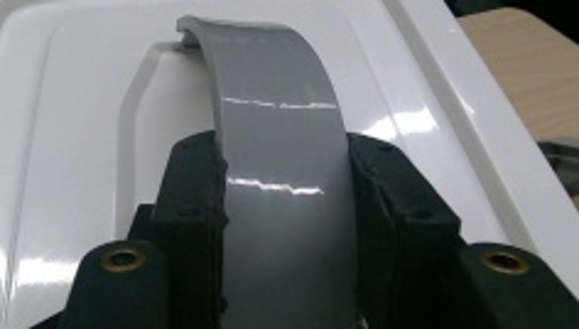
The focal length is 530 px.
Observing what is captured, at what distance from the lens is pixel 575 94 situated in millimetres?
520

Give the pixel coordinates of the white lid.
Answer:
[23,104]

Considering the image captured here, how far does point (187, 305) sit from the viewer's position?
0.244 feet

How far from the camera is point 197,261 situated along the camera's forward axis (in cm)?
7.4

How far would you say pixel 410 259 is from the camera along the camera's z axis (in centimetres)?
7.6

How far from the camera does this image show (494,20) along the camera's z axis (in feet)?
1.959

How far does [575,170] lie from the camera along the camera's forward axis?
26.3cm

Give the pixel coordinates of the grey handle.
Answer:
(276, 131)

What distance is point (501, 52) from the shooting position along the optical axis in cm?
55.5

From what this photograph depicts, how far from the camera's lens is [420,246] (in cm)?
7.6
